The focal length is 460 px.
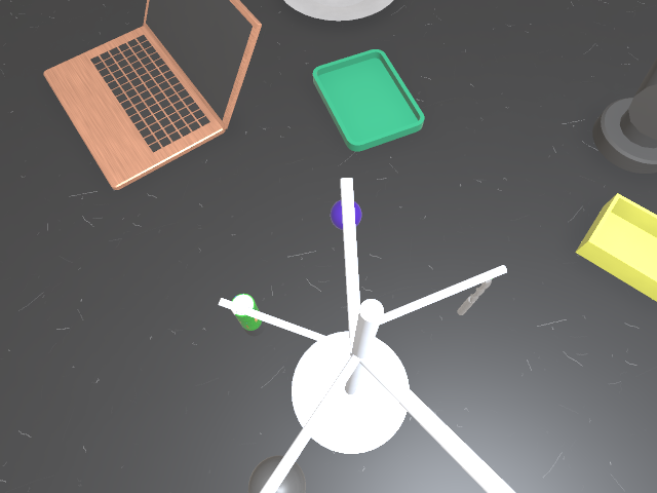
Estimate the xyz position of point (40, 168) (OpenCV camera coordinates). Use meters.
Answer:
(-0.490, -0.132, 0.786)

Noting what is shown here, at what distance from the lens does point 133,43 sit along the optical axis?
2.921 ft

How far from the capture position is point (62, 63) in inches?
34.31

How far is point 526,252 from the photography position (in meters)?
0.716

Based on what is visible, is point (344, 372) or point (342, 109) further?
point (342, 109)

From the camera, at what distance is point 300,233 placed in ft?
2.402

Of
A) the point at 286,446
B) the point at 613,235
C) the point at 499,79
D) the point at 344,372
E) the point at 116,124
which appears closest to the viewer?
the point at 344,372

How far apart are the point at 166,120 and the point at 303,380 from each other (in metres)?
0.509

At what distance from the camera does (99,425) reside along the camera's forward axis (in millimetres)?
615

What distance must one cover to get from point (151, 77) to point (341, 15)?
1.268 ft

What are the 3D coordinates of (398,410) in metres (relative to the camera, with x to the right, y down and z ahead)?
(0.092, 0.215, 0.608)

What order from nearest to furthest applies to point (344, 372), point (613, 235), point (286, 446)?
point (344, 372) → point (286, 446) → point (613, 235)

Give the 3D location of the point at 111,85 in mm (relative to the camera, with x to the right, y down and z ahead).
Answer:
(-397, -294, 846)

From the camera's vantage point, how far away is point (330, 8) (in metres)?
0.936

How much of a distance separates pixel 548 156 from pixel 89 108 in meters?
0.809

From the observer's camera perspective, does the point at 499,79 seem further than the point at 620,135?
Yes

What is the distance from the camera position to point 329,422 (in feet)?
1.974

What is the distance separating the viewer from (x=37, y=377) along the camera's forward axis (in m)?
0.642

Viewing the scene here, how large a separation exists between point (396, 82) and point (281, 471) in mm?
718

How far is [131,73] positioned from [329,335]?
24.12 inches

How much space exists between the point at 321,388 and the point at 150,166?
18.09 inches

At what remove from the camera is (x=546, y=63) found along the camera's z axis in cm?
88.0
